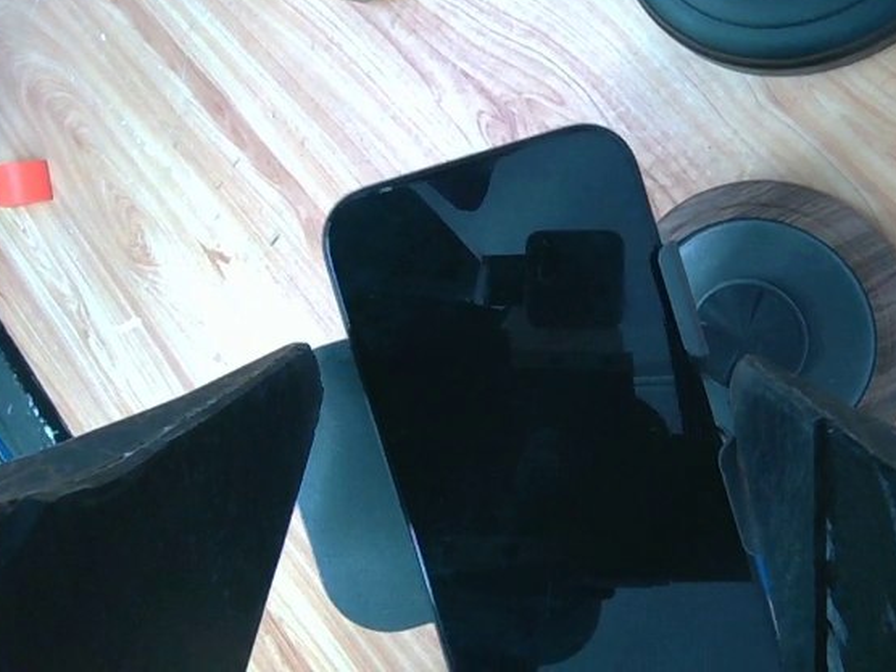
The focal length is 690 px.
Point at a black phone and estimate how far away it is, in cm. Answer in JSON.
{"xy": [543, 418], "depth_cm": 14.1}
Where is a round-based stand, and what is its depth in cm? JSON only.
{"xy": [800, 281], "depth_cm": 19.7}
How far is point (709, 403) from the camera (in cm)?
14.0
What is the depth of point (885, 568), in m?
0.077
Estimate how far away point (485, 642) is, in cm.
14.1
